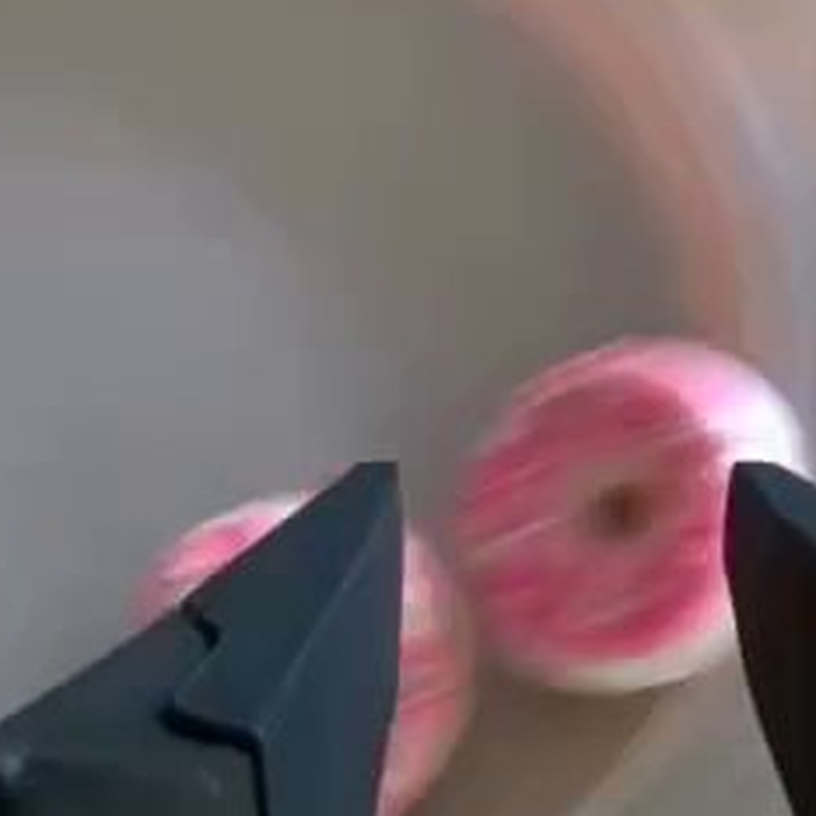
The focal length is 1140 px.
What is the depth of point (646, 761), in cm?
17.2
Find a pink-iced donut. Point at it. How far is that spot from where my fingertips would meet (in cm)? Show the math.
Where the fingertips would meet: pixel (580, 507), depth ~ 10.9 cm
Pink-iced donut: pixel (590, 513), depth ~ 16.0 cm
Forward = object depth - fingertip depth = 16.0 - 10.9 = 5.1 cm
Right of the fingertips ~ 0.6 cm
Down from the fingertips ~ 1.0 cm
Distance = sqrt(forward**2 + right**2 + down**2) = sqrt(5.1**2 + 0.6**2 + 1.0**2) = 5.2 cm
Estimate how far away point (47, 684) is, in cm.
16.9
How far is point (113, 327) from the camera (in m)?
0.184
